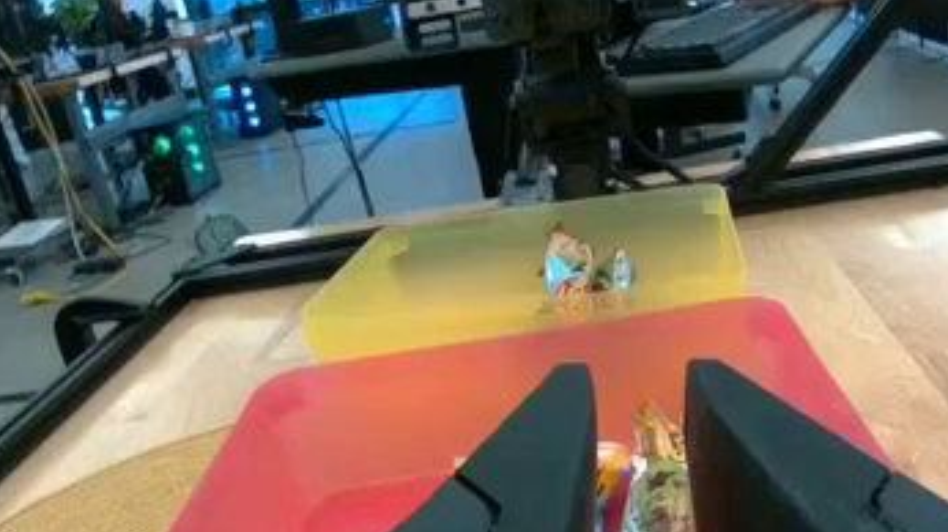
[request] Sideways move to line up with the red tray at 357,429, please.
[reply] 0.108m to the left.
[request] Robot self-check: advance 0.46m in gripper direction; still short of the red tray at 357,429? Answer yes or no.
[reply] No.
